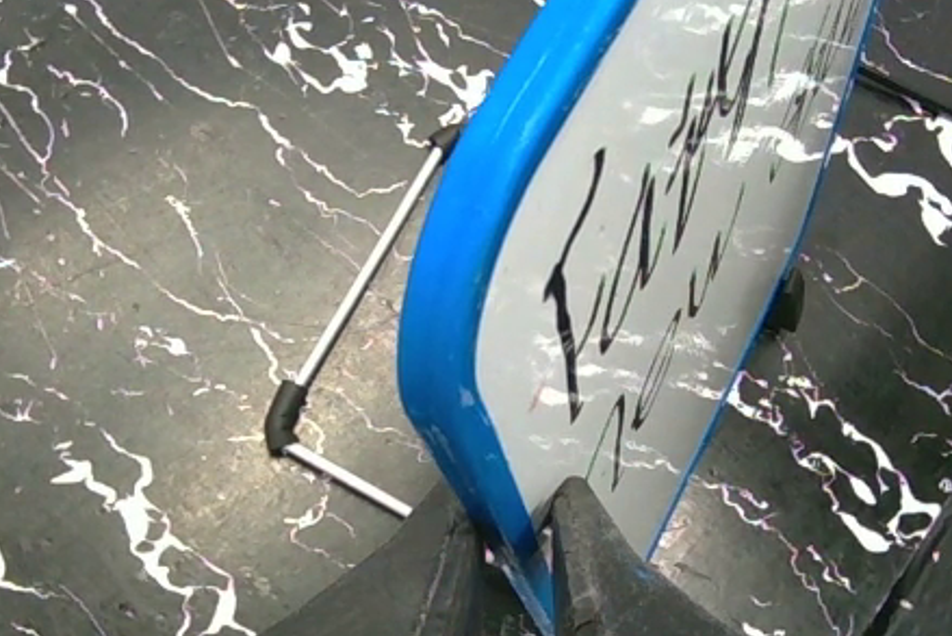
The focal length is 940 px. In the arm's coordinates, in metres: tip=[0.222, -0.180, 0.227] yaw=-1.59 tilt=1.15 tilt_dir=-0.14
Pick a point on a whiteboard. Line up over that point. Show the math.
Whiteboard: at (543, 404)
Going straight down, the gripper lands at: (513, 488)
Gap right in the picture: about -0.007 m (as if seen from straight overhead; perspective puts the point's pixel right of the landing spot)
Gap up in the picture: about 0.004 m
Picture right, in the arm's axes = (cos(yaw), sin(yaw)) = (cos(-1.59), sin(-1.59)) = (-0.019, -1.000)
Picture up, in the arm's axes = (-sin(yaw), cos(yaw)) = (1.000, -0.019)
Move = gap right * picture right + gap up * picture up = -0.007 * (-0.019, -1.000) + 0.004 * (1.000, -0.019) = (0.004, 0.007) m
New position = tip + move = (0.222, -0.180) + (0.004, 0.007) = (0.226, -0.173) m
Distance to move = sqrt(0.004^2 + 0.007^2) = 0.008 m
Lined up before moving (within 0.02 m)? 0.008 < 0.02, so yes
